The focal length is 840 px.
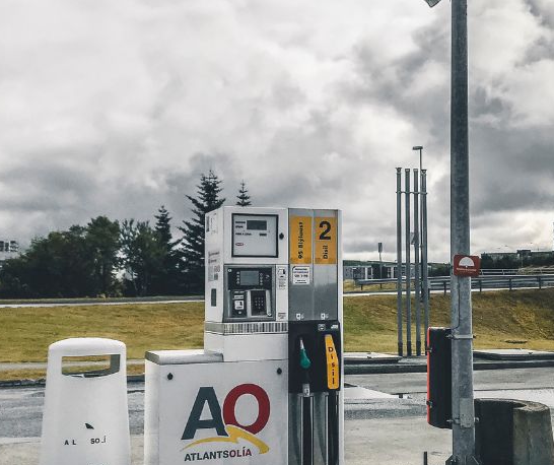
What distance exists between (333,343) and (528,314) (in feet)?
118

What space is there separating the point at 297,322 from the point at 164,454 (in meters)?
1.54

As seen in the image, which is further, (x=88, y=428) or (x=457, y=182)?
(x=457, y=182)

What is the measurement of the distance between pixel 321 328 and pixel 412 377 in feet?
40.9

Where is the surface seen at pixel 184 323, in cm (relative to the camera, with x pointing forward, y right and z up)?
(3837, -415, -410)

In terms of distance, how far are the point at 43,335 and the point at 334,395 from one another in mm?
27393

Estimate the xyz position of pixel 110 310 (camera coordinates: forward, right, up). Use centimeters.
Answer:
(4121, -799, -374)

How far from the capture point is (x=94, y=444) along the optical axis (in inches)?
255

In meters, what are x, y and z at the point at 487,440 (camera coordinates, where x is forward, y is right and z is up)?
(7.98, 2.02, -2.00)

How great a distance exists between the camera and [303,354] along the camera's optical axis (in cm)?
715

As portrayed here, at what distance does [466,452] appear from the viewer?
7.72m

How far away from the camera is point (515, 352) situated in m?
24.0

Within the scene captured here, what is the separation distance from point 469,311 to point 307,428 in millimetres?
1909

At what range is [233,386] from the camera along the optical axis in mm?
7036

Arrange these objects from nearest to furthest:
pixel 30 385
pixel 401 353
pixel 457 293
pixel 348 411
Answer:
pixel 457 293 → pixel 348 411 → pixel 30 385 → pixel 401 353

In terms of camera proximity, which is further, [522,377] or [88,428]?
[522,377]

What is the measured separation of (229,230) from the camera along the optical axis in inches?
286

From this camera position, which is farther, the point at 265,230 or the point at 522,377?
the point at 522,377

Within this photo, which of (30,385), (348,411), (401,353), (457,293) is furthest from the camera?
(401,353)

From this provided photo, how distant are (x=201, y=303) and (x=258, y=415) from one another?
37.0 metres

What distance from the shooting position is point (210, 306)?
7470 mm

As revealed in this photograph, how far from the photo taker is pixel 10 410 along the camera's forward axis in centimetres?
1442

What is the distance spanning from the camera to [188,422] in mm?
6888
